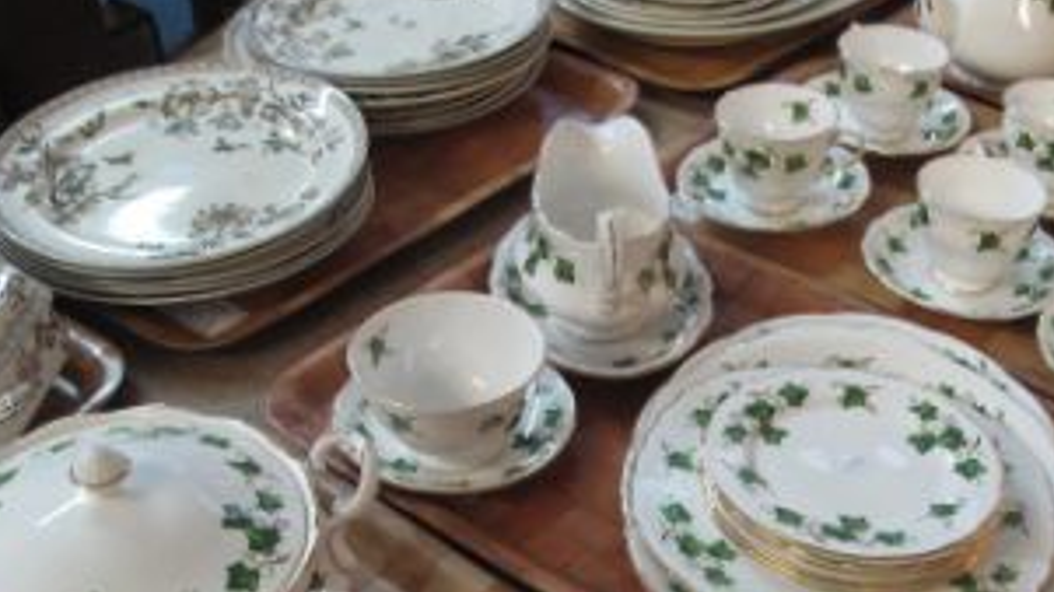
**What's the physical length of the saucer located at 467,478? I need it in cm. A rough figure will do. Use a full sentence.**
End to end, the saucer located at 467,478 spans about 14 cm.

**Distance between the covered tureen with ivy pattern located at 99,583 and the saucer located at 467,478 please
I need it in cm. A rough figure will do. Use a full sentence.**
Measured in 3D, the distance from the covered tureen with ivy pattern located at 99,583 to the saucer located at 467,478 is 26 cm.

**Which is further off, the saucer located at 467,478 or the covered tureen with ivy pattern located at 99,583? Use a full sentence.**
Given the saucer located at 467,478 and the covered tureen with ivy pattern located at 99,583, the farther one from the lens is the saucer.

